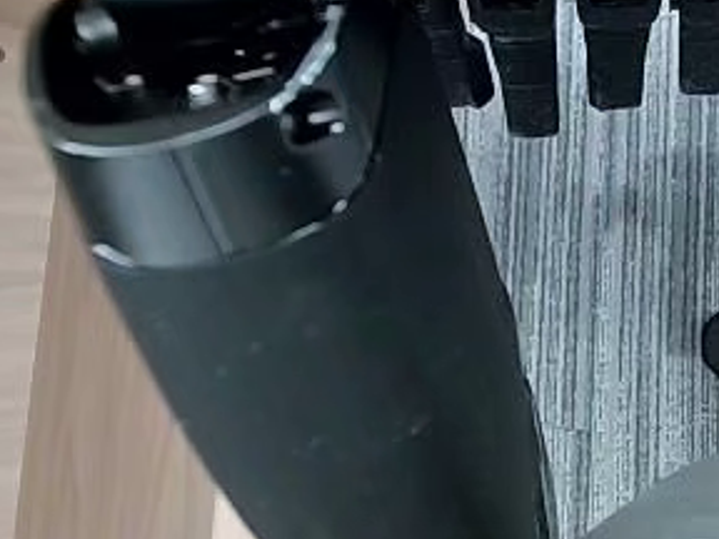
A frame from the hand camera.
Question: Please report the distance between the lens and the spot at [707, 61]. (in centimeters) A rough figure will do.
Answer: 13

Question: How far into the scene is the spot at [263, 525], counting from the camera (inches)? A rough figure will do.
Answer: 3

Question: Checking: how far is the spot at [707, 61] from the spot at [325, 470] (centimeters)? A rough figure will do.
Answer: 10

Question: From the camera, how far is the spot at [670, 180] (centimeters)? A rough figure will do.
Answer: 55

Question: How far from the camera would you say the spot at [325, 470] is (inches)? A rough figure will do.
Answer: 3

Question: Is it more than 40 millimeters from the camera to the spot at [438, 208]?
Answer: yep

